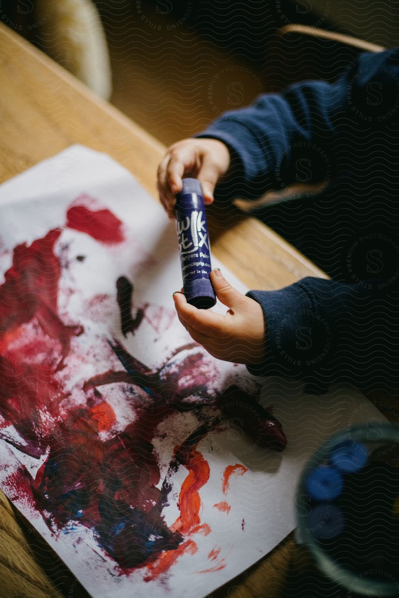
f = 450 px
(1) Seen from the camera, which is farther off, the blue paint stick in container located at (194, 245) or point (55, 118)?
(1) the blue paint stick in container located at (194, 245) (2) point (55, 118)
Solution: 2
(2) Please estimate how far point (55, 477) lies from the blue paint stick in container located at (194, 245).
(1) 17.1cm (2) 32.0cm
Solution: 1
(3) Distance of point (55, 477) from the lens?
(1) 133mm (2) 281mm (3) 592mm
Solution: 2
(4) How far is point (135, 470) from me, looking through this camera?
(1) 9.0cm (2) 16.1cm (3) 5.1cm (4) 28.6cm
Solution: 4
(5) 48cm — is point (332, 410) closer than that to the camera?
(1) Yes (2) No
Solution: 1
